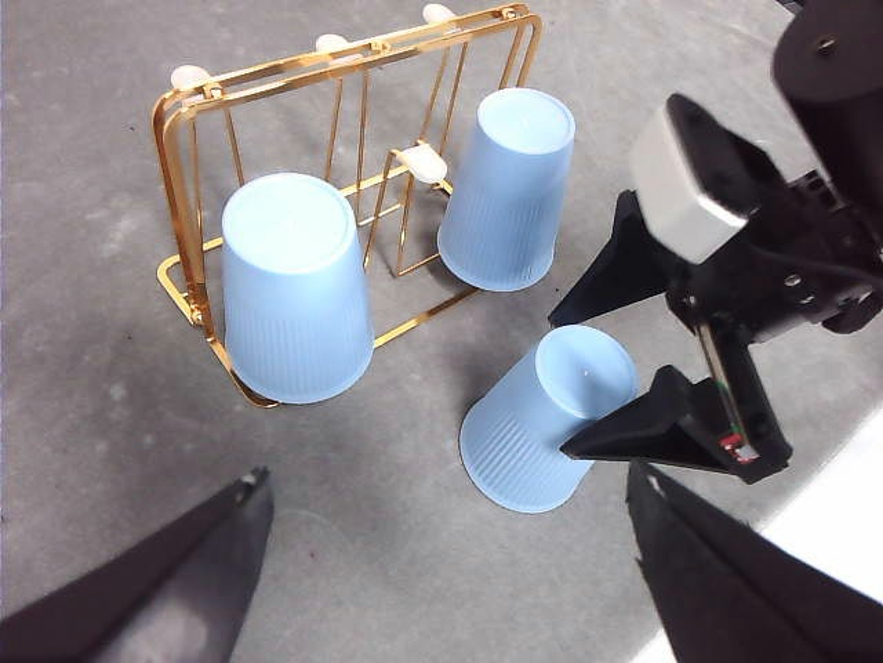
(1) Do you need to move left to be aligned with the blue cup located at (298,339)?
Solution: yes
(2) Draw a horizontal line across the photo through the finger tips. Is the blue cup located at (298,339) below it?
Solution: no
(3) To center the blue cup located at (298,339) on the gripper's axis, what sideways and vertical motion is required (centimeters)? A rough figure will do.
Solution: left by 7 cm, then down by 4 cm
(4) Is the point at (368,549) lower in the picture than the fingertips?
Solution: yes
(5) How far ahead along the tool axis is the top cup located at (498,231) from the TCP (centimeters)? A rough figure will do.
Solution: about 28 cm
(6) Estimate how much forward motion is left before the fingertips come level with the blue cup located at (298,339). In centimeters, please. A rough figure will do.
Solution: about 17 cm
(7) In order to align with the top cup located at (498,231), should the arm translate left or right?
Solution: right
